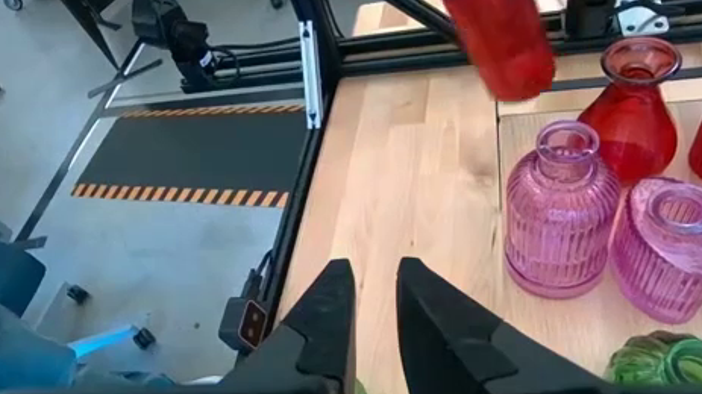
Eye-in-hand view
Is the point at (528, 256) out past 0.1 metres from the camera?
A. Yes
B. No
A
